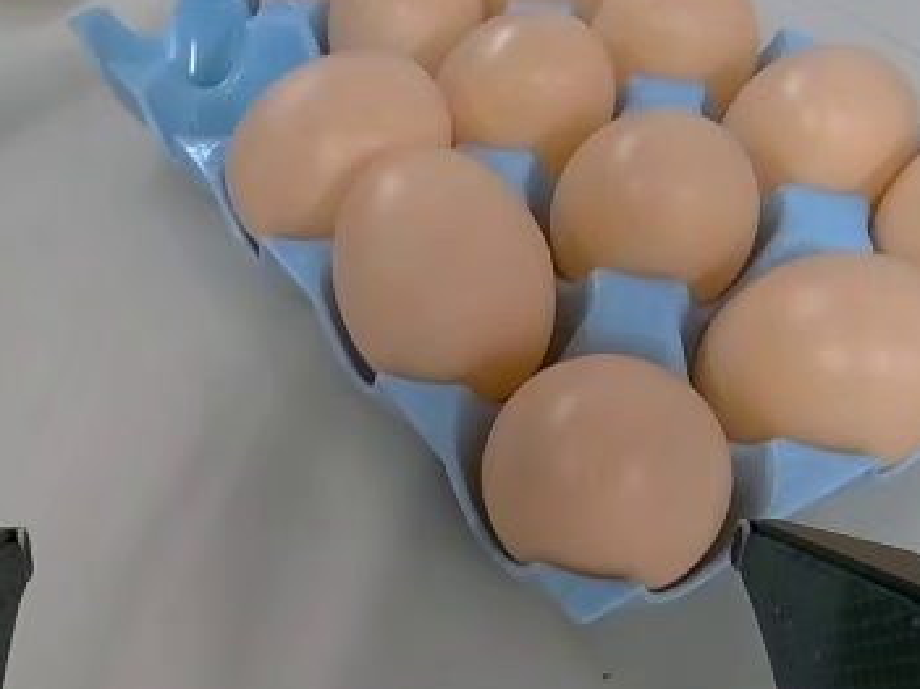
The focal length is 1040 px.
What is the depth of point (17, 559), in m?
0.101
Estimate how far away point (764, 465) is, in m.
0.170
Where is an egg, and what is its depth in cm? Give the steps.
Location: (604, 470)
Endpoints: (489, 440), (730, 491)
Size in the image = √((730 - 489)² + (491 - 440)²) = 246 px
Physical size ≈ 3.9 cm
Distance = focal length × physical size / size in the image = 1040 × 3.9 / 246 = 16.5 cm
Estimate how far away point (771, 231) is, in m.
0.207
